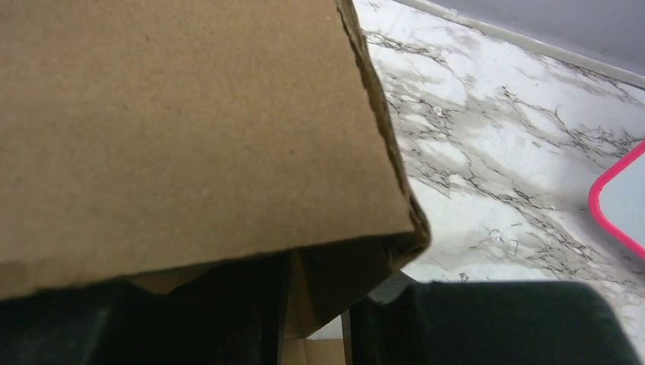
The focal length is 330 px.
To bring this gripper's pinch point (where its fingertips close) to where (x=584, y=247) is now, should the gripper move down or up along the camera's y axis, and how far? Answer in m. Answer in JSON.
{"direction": "down", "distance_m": 0.028}

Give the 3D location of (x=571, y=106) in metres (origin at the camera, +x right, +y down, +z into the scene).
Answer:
(0.242, -0.076, 0.320)

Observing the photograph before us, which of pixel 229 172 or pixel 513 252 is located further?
pixel 513 252

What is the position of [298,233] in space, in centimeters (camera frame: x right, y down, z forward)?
(-0.5, 0.9, 6.1)

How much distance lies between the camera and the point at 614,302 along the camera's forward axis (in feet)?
0.729

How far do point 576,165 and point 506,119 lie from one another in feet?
0.226

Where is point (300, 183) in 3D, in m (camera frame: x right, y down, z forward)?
(-0.005, 0.000, 0.064)

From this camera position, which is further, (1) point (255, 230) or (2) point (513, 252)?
(2) point (513, 252)

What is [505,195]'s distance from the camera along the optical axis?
258 mm

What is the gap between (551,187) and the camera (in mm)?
267

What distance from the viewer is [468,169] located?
0.268 meters

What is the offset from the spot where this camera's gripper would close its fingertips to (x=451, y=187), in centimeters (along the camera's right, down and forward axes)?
(10.4, -1.7, 10.7)

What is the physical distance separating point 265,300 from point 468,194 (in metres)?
0.214

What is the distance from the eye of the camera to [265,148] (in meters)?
0.065

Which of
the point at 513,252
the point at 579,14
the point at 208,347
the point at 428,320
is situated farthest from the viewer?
the point at 579,14

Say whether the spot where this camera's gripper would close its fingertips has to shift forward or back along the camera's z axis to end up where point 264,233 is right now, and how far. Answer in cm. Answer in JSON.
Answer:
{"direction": "back", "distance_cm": 8.8}

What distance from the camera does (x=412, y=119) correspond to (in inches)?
11.39

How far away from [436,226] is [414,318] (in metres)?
0.220

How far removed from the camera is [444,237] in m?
0.234

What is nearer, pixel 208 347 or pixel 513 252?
pixel 208 347

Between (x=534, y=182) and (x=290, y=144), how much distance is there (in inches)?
10.60

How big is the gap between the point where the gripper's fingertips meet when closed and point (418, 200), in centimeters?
12.4

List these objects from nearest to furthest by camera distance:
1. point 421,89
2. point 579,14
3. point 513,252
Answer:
point 513,252 → point 421,89 → point 579,14

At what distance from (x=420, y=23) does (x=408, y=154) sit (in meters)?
0.188

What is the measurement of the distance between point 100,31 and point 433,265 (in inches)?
8.45

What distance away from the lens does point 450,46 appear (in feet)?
1.147

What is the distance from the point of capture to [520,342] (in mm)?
30
